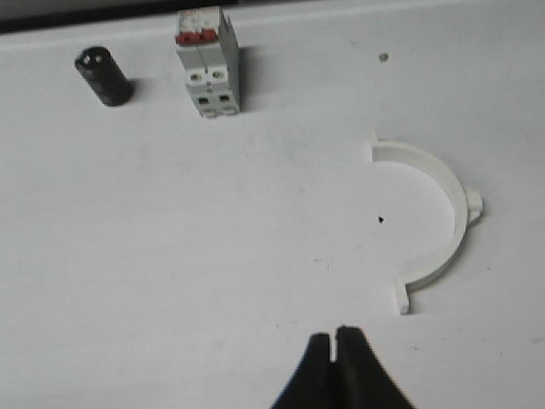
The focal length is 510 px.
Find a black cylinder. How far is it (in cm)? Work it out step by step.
Pixel: (96, 64)
Opposite edges: (91, 86), (118, 66)
Size in pixels = √((118 − 91)² + (86 − 66)²) = 34 px
Physical size ≈ 2.8 cm
Depth = focal length × physical size ÷ size in pixels = 510 × 2.8 ÷ 34 = 42.0 cm
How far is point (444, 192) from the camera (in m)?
0.40
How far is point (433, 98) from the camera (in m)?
0.44
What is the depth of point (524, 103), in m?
0.43
